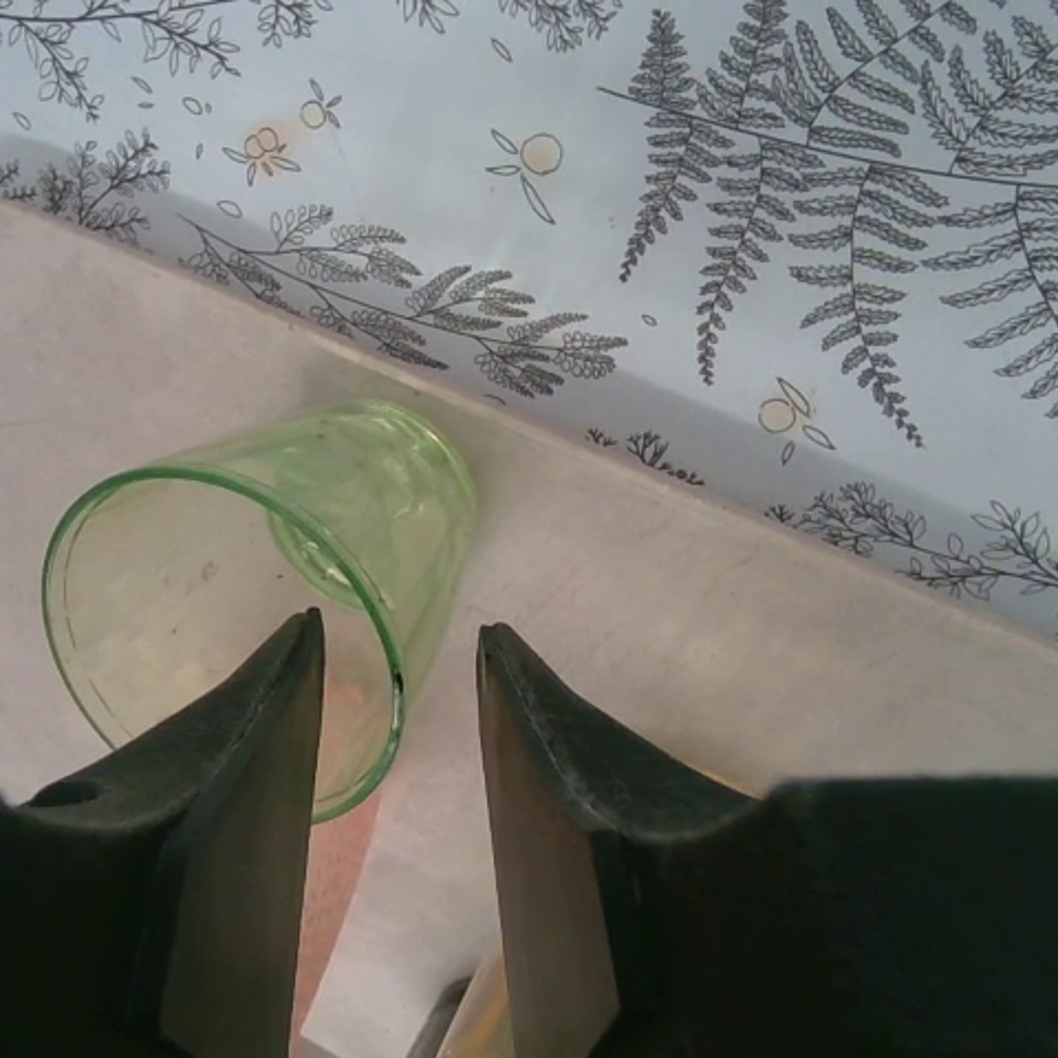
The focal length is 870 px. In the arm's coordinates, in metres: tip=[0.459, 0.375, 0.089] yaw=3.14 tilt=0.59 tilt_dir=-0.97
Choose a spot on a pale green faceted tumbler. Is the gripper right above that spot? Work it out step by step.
Pale green faceted tumbler: pixel (340, 512)
Going straight down, the gripper lands at: (417, 615)
Error right in the image ≈ -0.012 m
Error up in the image ≈ 0.021 m
Image right, in the arm's axes = (cos(yaw), sin(yaw)) = (cos(3.14), sin(3.14)) = (-1.000, 0.002)
Image up, in the arm's axes = (-sin(yaw), cos(yaw)) = (-0.002, -1.000)
Move = error right × image right + error up × image up = -0.012 × (-1.000, 0.002) + 0.021 × (-0.002, -1.000) = (0.012, -0.021) m
New position = tip + move = (0.459, 0.375) + (0.012, -0.021) = (0.471, 0.354) m
Length of the move = √(0.012² + (-0.021)²) = 0.024 m
Lined up (within 0.02 m)? 0.024 ≥ 0.02, so no
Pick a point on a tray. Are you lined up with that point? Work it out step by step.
Tray: pixel (65, 362)
Going straight down, the gripper lands at: (417, 615)
Error right in the image ≈ -0.125 m
Error up in the image ≈ 0.026 m
Image right, in the arm's axes = (cos(yaw), sin(yaw)) = (cos(3.14), sin(3.14)) = (-1.000, 0.002)
Image up, in the arm's axes = (-sin(yaw), cos(yaw)) = (-0.002, -1.000)
Move = error right × image right + error up × image up = -0.125 × (-1.000, 0.002) + 0.026 × (-0.002, -1.000) = (0.125, -0.026) m
New position = tip + move = (0.459, 0.375) + (0.125, -0.026) = (0.584, 0.349) m
Length of the move = √(0.125² + (-0.026)²) = 0.128 m
Lined up (within 0.02 m)? 0.128 ≥ 0.02, so no
